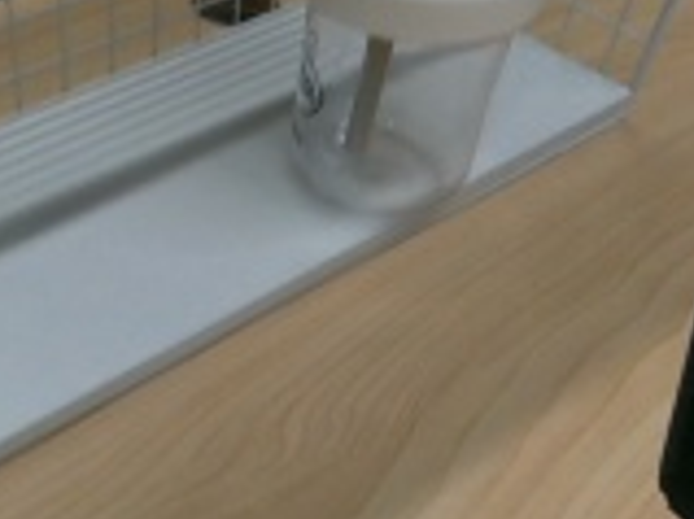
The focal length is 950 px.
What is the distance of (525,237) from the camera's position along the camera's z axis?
0.419 meters

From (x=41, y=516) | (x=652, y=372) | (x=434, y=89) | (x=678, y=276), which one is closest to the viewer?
(x=41, y=516)

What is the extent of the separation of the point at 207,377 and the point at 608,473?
0.450 feet

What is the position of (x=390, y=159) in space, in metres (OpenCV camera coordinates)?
(0.014, -0.036, 0.359)

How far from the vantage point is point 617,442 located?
1.134ft

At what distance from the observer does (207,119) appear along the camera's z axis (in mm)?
423

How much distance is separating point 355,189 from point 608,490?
0.447 ft

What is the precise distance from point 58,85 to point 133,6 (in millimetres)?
85

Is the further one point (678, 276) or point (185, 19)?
point (185, 19)

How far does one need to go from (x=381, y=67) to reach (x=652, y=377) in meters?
0.150

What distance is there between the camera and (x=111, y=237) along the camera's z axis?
0.359 meters

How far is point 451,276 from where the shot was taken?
394mm

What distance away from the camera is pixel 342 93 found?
1.133 feet

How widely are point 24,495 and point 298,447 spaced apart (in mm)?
93

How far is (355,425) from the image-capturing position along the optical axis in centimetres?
33.1

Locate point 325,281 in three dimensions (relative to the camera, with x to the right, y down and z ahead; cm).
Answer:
(-1.0, 0.9, 38.1)

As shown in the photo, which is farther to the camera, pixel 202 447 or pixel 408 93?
pixel 408 93

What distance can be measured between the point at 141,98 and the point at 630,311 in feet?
0.731

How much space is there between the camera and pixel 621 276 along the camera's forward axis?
0.410 metres

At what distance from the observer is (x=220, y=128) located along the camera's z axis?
1.379ft

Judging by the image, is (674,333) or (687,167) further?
(687,167)

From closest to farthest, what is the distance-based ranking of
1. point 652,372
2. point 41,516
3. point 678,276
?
1. point 41,516
2. point 652,372
3. point 678,276

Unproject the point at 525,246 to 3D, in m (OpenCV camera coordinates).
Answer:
(0.070, -0.005, 0.414)
